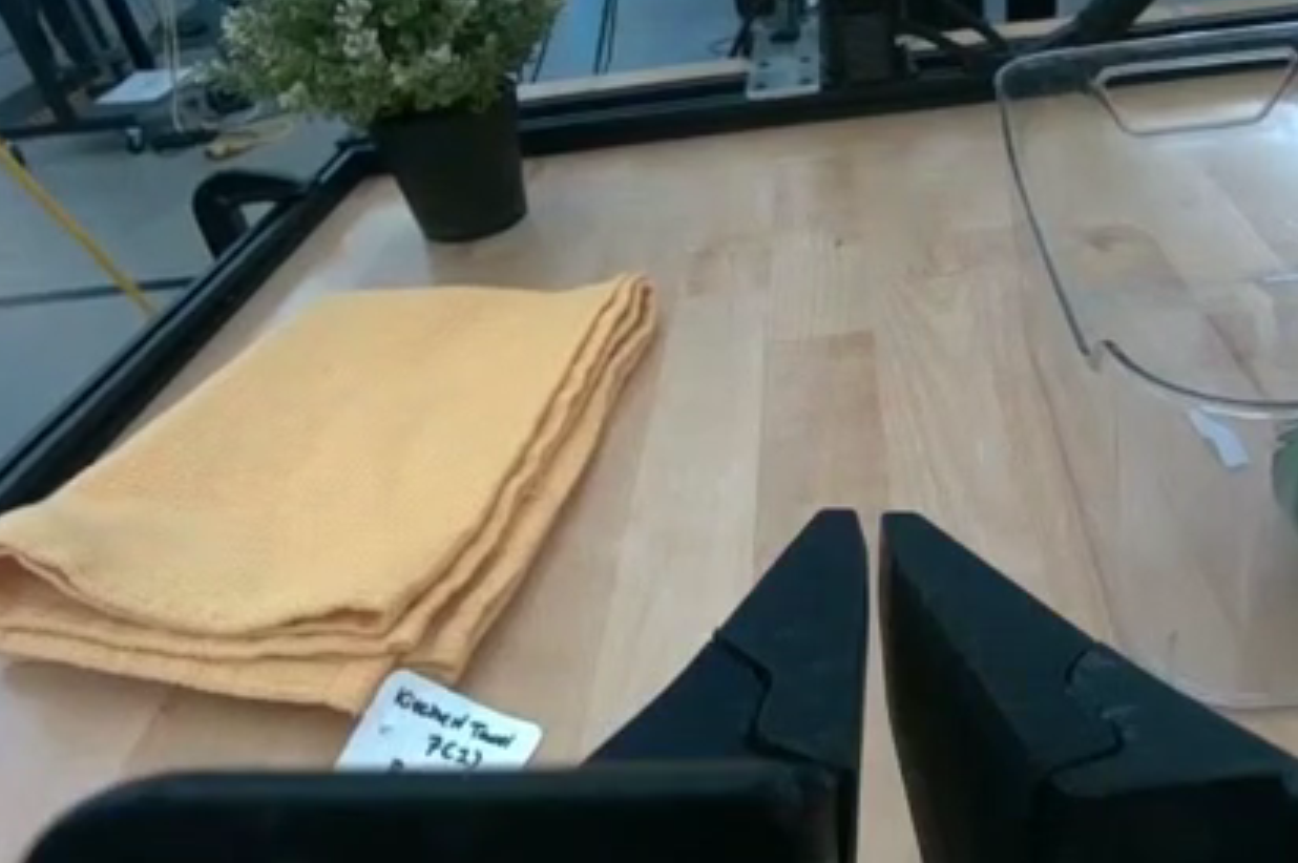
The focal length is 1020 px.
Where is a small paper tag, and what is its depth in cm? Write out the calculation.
Location: (420, 729)
Endpoints: (360, 721), (521, 721)
Apparent span = 521 - 360 = 161 px
Actual span ≈ 4.5 cm
Depth = focal length * actual span / apparent span = 1020 * 4.5 / 161 = 28.5 cm
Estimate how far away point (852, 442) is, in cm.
38.7
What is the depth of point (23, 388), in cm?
220.7
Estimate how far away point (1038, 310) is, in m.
0.45
